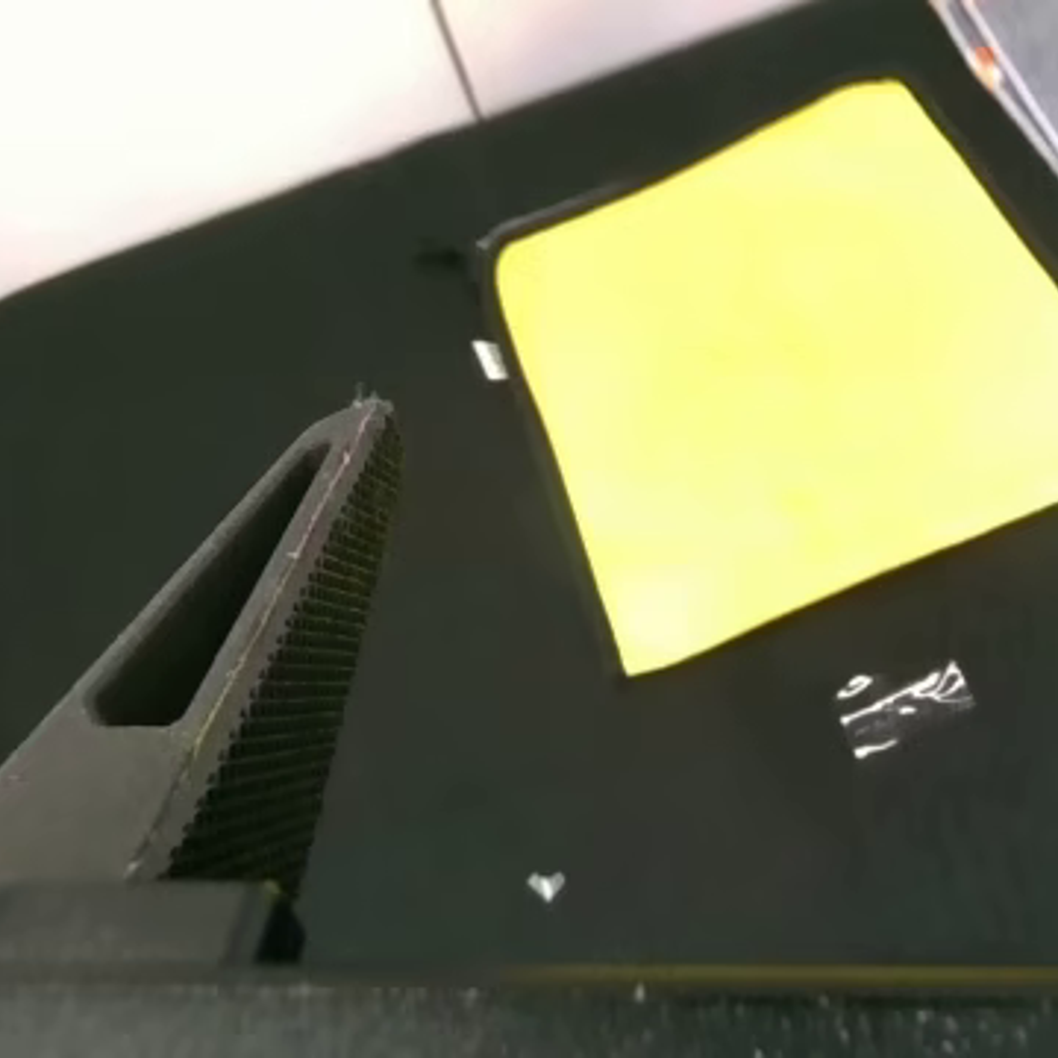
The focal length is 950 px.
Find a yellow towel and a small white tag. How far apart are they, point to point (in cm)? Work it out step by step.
Yellow towel: at (827, 386), depth ≈ 49.5 cm
Small white tag: at (489, 351), depth ≈ 53.3 cm
Offset across the image ≈ 18.5 cm
Depth offset = 53.3 − 49.5 = 3.8 cm
Distance = √(offset across the image² + depth offset²) = √(18.5² + 3.8²) = 18.9 cm
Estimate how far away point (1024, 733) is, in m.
0.415
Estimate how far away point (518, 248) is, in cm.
55.5
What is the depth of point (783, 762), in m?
0.422
